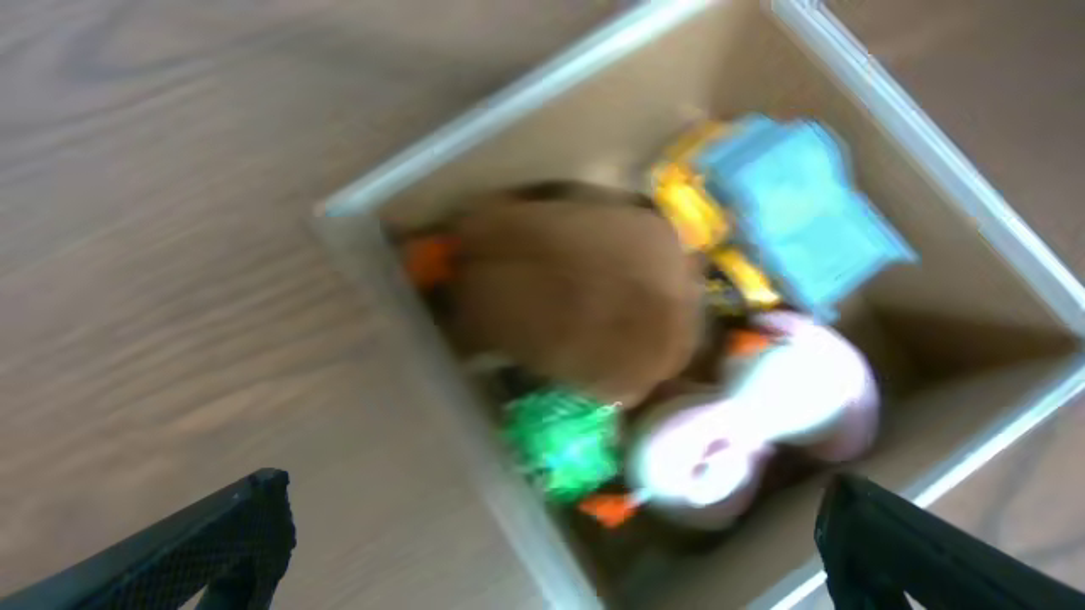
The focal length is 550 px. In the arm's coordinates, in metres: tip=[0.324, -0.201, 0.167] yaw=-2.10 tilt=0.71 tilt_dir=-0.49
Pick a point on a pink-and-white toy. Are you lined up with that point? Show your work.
Pink-and-white toy: pixel (765, 422)
Spot straight below the gripper: (555, 472)
Offset right in the picture ≈ 0.080 m
Offset up in the picture ≈ 0.019 m
Picture right, in the arm's axes = (cos(yaw), sin(yaw)) = (cos(-2.10), sin(-2.10)) = (-0.505, -0.863)
Picture up, in the arm's axes = (-sin(yaw), cos(yaw)) = (0.863, -0.505)
Move = offset right * picture right + offset up * picture up = 0.080 * (-0.505, -0.863) + 0.019 * (0.863, -0.505) = (-0.024, -0.079) m
New position = tip + move = (0.324, -0.201) + (-0.024, -0.079) = (0.300, -0.280) m
Length of the move = sqrt((-0.024)^2 + (-0.079)^2) = 0.083 m
Lined up (within 0.02 m)? 0.083 >= 0.02, so no
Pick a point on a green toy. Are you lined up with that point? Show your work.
Green toy: pixel (568, 436)
Spot straight below the gripper: (555, 472)
Offset right in the picture ≈ 0.005 m
Offset up in the picture ≈ 0.015 m
Picture right, in the arm's axes = (cos(yaw), sin(yaw)) = (cos(-2.10), sin(-2.10)) = (-0.505, -0.863)
Picture up, in the arm's axes = (-sin(yaw), cos(yaw)) = (0.863, -0.505)
Move = offset right * picture right + offset up * picture up = 0.005 * (-0.505, -0.863) + 0.015 * (0.863, -0.505) = (0.010, -0.012) m
New position = tip + move = (0.324, -0.201) + (0.010, -0.012) = (0.334, -0.213) m
Length of the move = sqrt(0.010^2 + (-0.012)^2) = 0.016 m
Lined up (within 0.02 m)? 0.016 < 0.02, so yes
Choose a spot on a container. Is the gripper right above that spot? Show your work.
Container: pixel (492, 131)
Spot straight below the gripper: (555, 472)
Offset right in the picture ≈ -0.023 m
Offset up in the picture ≈ 0.122 m
Picture right, in the arm's axes = (cos(yaw), sin(yaw)) = (cos(-2.10), sin(-2.10)) = (-0.505, -0.863)
Picture up, in the arm's axes = (-sin(yaw), cos(yaw)) = (0.863, -0.505)
Move = offset right * picture right + offset up * picture up = -0.023 * (-0.505, -0.863) + 0.122 * (0.863, -0.505) = (0.117, -0.042) m
New position = tip + move = (0.324, -0.201) + (0.117, -0.042) = (0.441, -0.243) m
Length of the move = sqrt(0.117^2 + (-0.042)^2) = 0.124 m
Lined up (within 0.02 m)? 0.124 >= 0.02, so no
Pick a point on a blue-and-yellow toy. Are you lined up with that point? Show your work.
Blue-and-yellow toy: pixel (789, 202)
Spot straight below the gripper: (555, 472)
Offset right in the picture ≈ 0.090 m
Offset up in the picture ≈ 0.101 m
Picture right, in the arm's axes = (cos(yaw), sin(yaw)) = (cos(-2.10), sin(-2.10)) = (-0.505, -0.863)
Picture up, in the arm's axes = (-sin(yaw), cos(yaw)) = (0.863, -0.505)
Move = offset right * picture right + offset up * picture up = 0.090 * (-0.505, -0.863) + 0.101 * (0.863, -0.505) = (0.042, -0.129) m
New position = tip + move = (0.324, -0.201) + (0.042, -0.129) = (0.366, -0.330) m
Length of the move = sqrt(0.042^2 + (-0.129)^2) = 0.136 m
Lined up (within 0.02 m)? 0.136 >= 0.02, so no
